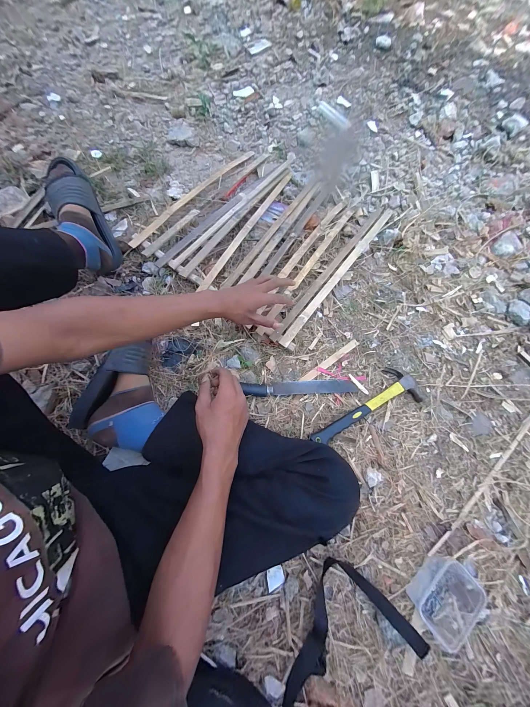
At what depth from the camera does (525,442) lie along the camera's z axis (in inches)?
19.59

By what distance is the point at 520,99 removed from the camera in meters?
0.767

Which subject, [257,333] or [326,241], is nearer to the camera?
[257,333]

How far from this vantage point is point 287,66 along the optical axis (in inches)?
32.51

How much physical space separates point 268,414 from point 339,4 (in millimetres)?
1523

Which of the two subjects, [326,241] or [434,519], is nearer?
[434,519]

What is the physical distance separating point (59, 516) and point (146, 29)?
1.590 m

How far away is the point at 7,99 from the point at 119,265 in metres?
0.865

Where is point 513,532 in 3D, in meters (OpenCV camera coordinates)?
(0.456, 0.329, 0.434)

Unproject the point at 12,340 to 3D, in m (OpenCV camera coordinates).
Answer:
(-0.262, -0.014, 0.245)

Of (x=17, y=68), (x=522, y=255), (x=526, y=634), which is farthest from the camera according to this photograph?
(x=17, y=68)

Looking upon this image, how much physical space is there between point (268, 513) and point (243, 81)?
1.270 m

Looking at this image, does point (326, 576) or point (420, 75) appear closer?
point (326, 576)

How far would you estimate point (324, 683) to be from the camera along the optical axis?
0.372 m

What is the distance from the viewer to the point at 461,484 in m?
0.467

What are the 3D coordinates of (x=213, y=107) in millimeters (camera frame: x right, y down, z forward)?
(-172, -817, 785)

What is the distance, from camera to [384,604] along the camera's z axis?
39.6 centimetres

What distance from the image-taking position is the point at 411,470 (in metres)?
0.468

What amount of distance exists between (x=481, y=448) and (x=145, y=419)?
0.681 meters

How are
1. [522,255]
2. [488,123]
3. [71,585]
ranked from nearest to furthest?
[71,585], [522,255], [488,123]

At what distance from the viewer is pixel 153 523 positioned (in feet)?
1.122

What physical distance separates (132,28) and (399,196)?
1.211 meters

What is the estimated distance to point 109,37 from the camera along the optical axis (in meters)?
0.911
